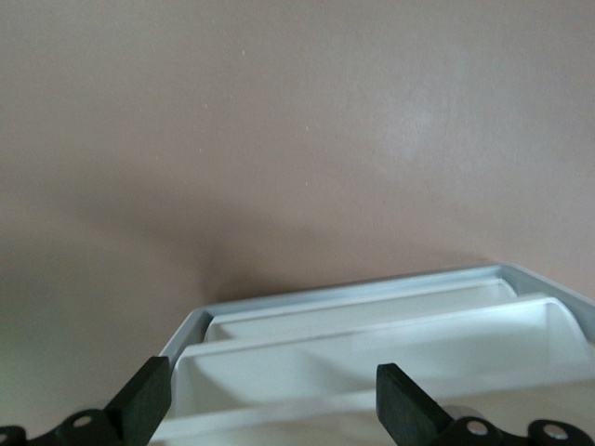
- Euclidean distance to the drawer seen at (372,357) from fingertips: 9.6 cm
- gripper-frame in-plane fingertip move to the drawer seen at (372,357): right: 5.8 cm and down: 3.0 cm
